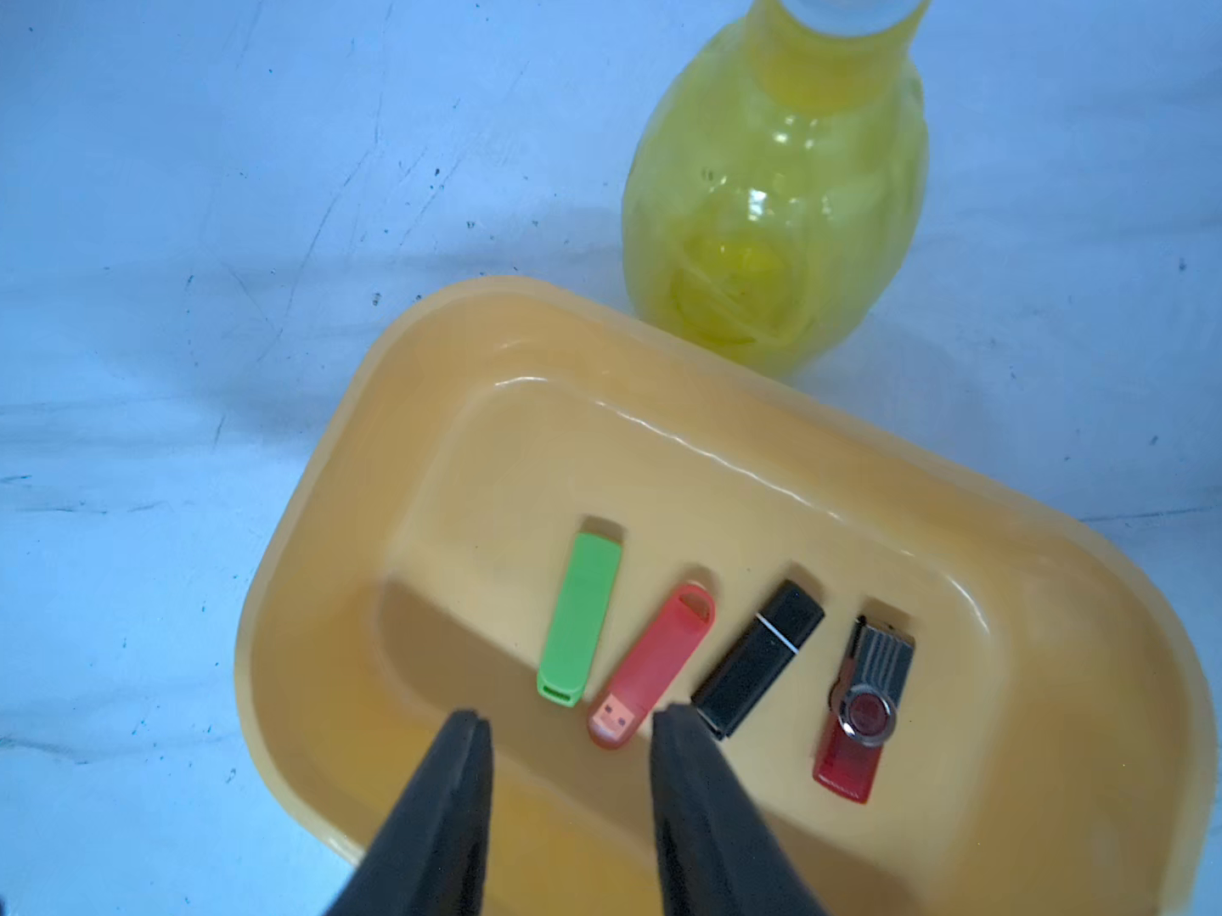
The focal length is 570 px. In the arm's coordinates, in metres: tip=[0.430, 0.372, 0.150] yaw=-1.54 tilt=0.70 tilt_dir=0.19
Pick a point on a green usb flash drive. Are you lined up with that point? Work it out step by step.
Green usb flash drive: pixel (594, 557)
Spot straight below the gripper: (613, 636)
Offset right in the picture ≈ -0.006 m
Offset up in the picture ≈ 0.027 m
Picture right, in the arm's axes = (cos(yaw), sin(yaw)) = (cos(-1.54), sin(-1.54)) = (0.031, -1.000)
Picture up, in the arm's axes = (-sin(yaw), cos(yaw)) = (1.000, 0.031)
Move = offset right × picture right + offset up × picture up = -0.006 × (0.031, -1.000) + 0.027 × (1.000, 0.031) = (0.027, 0.007) m
New position = tip + move = (0.430, 0.372) + (0.027, 0.007) = (0.457, 0.379) m
Length of the move = √(0.027² + 0.007²) = 0.028 m
Lined up (within 0.02 m)? 0.028 ≥ 0.02, so no
